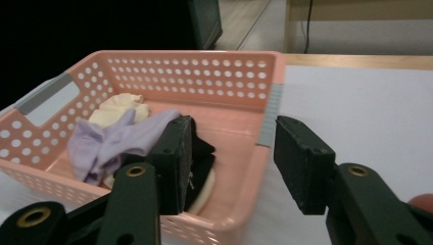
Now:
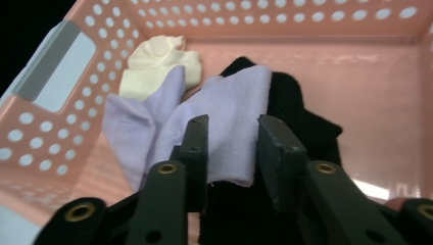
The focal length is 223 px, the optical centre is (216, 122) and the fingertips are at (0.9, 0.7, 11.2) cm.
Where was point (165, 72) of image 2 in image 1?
[122, 113]
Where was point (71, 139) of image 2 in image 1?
[41, 148]
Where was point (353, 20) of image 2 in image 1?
[238, 97]
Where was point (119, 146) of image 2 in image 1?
[77, 154]
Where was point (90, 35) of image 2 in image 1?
[78, 84]
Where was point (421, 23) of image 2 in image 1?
[266, 102]
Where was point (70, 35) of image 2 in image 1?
[65, 81]
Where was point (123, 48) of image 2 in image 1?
[98, 96]
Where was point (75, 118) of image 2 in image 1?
[49, 134]
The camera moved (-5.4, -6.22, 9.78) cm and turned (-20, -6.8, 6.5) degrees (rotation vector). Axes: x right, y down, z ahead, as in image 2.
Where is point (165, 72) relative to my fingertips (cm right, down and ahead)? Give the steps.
Same point in image 1: (122, 113)
Lens distortion: small
Without the rotation = (122, 113) rotated by (20, 6.8, -6.5) degrees = (142, 43)
Parallax in y = 43 − 72 = -29 px
Pixels from centre = 43 − 122 = -79 px
Depth = (focal length × move down − pixels from centre × move ahead) / parallax = (223 × (-6.22) − (-79) × 9.78) / (-29) = (-1387.06 − (-772.62)) / (-29) = -614.44 / (-29) = 21.2 cm
Right of the camera = (x − centre x) × depth / focal length = (165 − 216) × 21.2 / 223 = -4.8 cm
Down from the camera = (y − centre y) × depth / focal length = (72 − 122) × 21.2 / 223 = -4.8 cm
From the fingertips = (right, down, depth) − fingertips = (-4.8, -4.8, 21.2) − (0.9, 0.7, 11.2) = (-5.7, -5.5, 10.0) cm
Would the fingertips close on that exact spot? no
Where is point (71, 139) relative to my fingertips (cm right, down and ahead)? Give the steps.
Same point in image 1: (41, 148)
Lens distortion: small
Without the rotation = (41, 148) rotated by (20, 6.8, -6.5) degrees = (79, 87)
Parallax in y = 87 − 139 = -52 px
Pixels from centre = 87 − 122 = -35 px
Depth = (focal length × move down − pixels from centre × move ahead) / parallax = (223 × (-6.22) − (-35) × 9.78) / (-52) = (-1387.06 − (-342.3)) / (-52) = -1044.76 / (-52) = 20.1 cm
Right of the camera = (x − centre x) × depth / focal length = (71 − 216) × 20.1 / 223 = -13.1 cm
Down from the camera = (y − centre y) × depth / focal length = (139 − 122) × 20.1 / 223 = 1.5 cm
From the fingertips = (right, down, depth) − fingertips = (-13.1, 1.5, 20.1) − (0.9, 0.7, 11.2) = (-14.0, 0.8, 8.9) cm
Would the fingertips close on that exact spot? no
